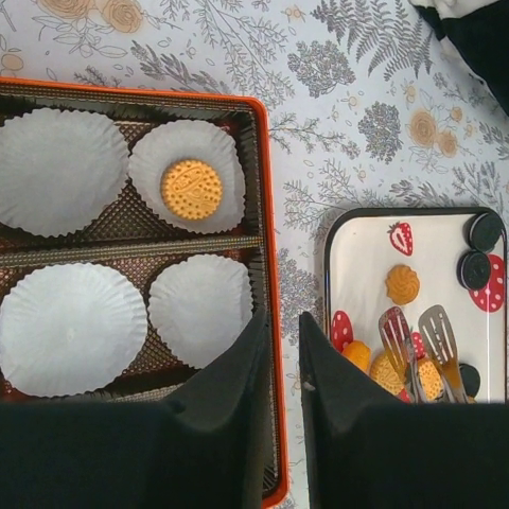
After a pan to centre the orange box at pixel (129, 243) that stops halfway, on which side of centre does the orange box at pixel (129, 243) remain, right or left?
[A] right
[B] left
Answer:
[B]
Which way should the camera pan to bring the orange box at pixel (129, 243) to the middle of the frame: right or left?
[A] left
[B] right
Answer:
[A]
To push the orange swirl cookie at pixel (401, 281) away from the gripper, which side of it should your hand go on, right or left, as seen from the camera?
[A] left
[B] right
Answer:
[A]
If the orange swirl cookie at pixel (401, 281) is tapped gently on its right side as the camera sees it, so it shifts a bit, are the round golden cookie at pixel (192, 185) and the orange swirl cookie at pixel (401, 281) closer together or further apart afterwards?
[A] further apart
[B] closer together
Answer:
[B]
